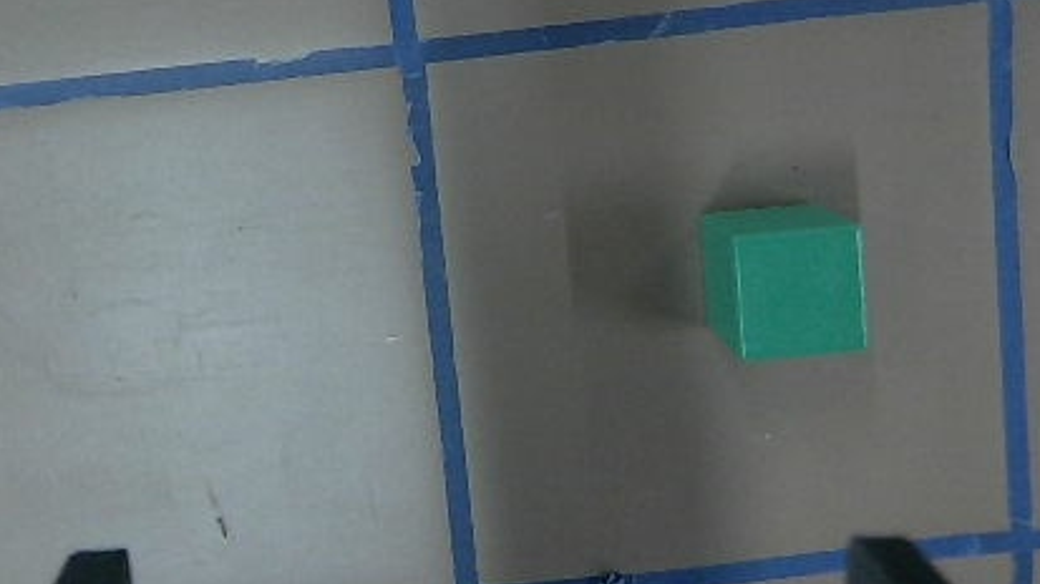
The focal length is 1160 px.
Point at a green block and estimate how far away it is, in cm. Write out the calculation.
Location: (781, 265)
Endpoints: (706, 288), (861, 276)
Size in pixels = √((861 - 706)² + (288 - 276)²) = 155 px
True size ≈ 6.0 cm
Depth = focal length × true size / size in pixels = 1160 × 6.0 / 155 = 44.9 cm
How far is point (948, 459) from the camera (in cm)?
49.9
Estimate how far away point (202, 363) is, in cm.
49.6
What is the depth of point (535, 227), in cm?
48.8
